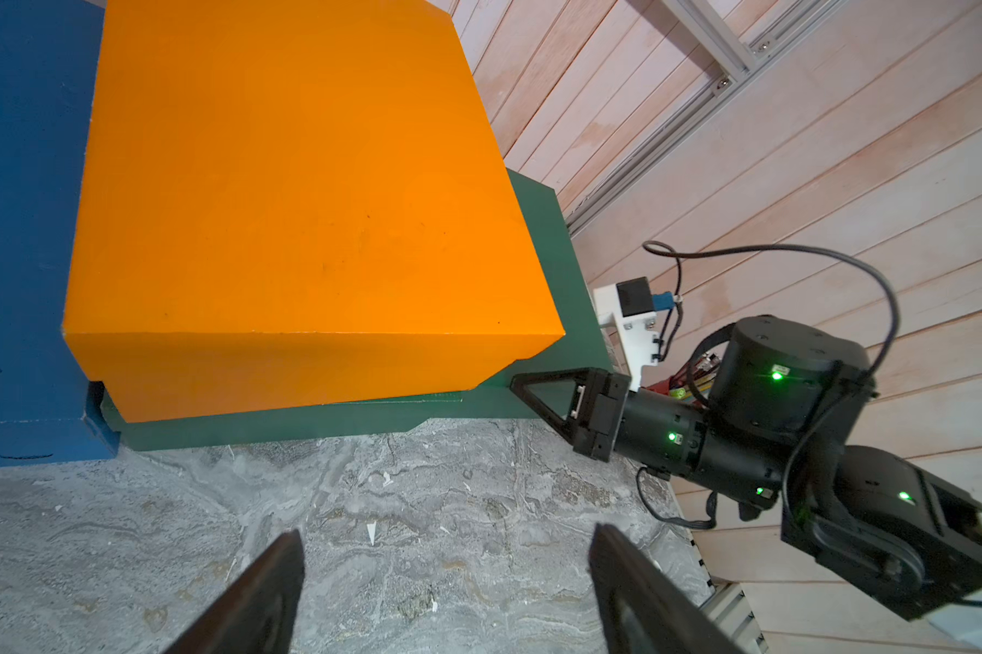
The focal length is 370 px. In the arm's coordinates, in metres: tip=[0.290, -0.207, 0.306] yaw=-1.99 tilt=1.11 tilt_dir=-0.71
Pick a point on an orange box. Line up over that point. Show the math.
Orange box: at (306, 260)
Where the gripper would land: (371, 554)
Error right in the image ≈ -0.047 m
Error up in the image ≈ 0.113 m
Image right, in the arm's axes = (cos(yaw), sin(yaw)) = (cos(-1.99), sin(-1.99)) = (-0.407, -0.913)
Image up, in the arm's axes = (-sin(yaw), cos(yaw)) = (0.913, -0.407)
Move = error right · image right + error up · image up = -0.047 · (-0.407, -0.913) + 0.113 · (0.913, -0.407) = (0.122, -0.003) m
Target = tip + move = (0.290, -0.207) + (0.122, -0.003) = (0.412, -0.210) m
Length of the move = √(0.122² + (-0.003)²) = 0.122 m
Lined up to begin with (within 0.02 m)? 0.122 ≥ 0.02, so no
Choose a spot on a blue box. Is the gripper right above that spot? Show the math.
Blue box: at (15, 53)
Where the gripper would land: (371, 554)
Error right in the image ≈ -0.261 m
Error up in the image ≈ 0.293 m
Image right, in the arm's axes = (cos(yaw), sin(yaw)) = (cos(-1.99), sin(-1.99)) = (-0.407, -0.913)
Image up, in the arm's axes = (-sin(yaw), cos(yaw)) = (0.913, -0.407)
Move = error right · image right + error up · image up = -0.261 · (-0.407, -0.913) + 0.293 · (0.913, -0.407) = (0.374, 0.119) m
Target = tip + move = (0.290, -0.207) + (0.374, 0.119) = (0.664, -0.088) m
Length of the move = √(0.374² + 0.119²) = 0.392 m
Lined up (within 0.02 m)? 0.392 ≥ 0.02, so no
